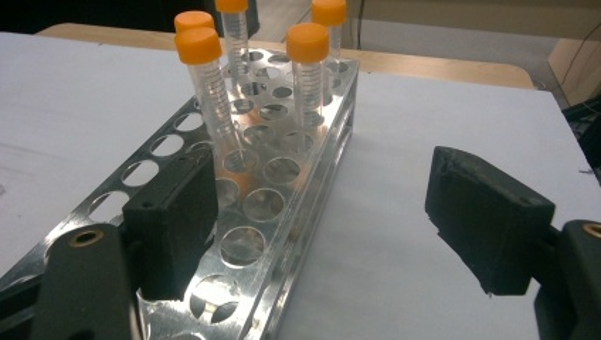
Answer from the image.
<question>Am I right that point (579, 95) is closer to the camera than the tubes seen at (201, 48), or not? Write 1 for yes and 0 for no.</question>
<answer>0</answer>
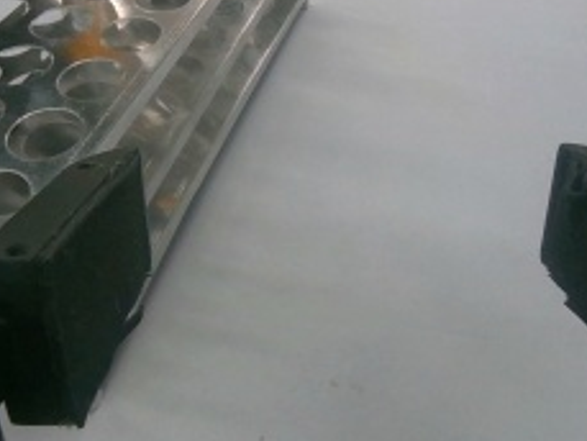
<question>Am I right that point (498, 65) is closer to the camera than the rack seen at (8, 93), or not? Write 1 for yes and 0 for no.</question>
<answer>0</answer>
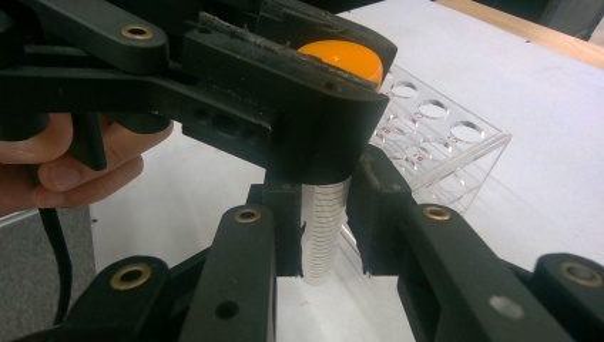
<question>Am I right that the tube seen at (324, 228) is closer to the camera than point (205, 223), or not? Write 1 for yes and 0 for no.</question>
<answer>1</answer>
